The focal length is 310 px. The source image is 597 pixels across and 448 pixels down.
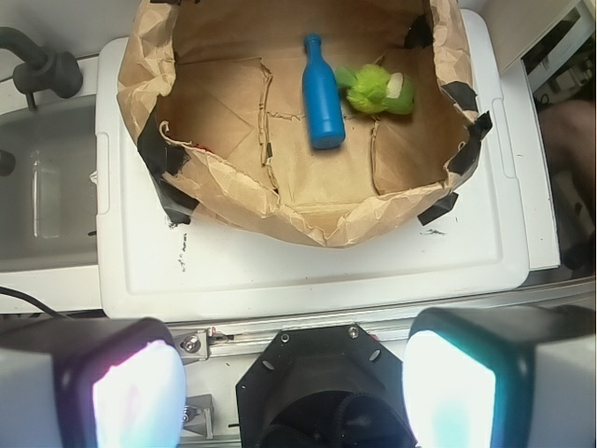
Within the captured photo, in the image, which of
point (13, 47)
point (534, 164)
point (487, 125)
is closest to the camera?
point (487, 125)

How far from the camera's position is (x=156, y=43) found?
7.76 inches

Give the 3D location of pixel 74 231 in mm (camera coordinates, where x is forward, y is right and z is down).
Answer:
(304, -214, 4)

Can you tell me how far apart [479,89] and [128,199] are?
1.209ft

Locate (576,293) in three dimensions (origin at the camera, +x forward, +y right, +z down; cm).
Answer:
(28.1, 29.5, 6.6)

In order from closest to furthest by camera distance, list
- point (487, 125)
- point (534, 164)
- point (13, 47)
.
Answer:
point (487, 125) → point (13, 47) → point (534, 164)

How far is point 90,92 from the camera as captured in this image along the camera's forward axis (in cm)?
31.6

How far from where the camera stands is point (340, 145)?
11.67 inches

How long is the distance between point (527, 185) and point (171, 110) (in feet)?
1.181

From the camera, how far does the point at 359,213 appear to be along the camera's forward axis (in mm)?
165

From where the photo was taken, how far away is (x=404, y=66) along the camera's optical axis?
0.294 m

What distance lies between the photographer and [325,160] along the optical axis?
295 millimetres

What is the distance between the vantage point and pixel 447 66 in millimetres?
180

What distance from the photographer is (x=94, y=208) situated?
0.999ft

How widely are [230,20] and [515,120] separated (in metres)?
0.297

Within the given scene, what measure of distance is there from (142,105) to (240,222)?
0.302 feet

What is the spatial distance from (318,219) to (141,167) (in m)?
0.181

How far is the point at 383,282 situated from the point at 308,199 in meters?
0.104

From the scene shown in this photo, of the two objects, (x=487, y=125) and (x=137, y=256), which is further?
(x=137, y=256)

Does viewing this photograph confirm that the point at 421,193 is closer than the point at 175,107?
Yes

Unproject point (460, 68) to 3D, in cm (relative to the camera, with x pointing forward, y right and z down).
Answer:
(18.1, 10.9, -9.8)

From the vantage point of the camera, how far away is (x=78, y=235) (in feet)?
0.995
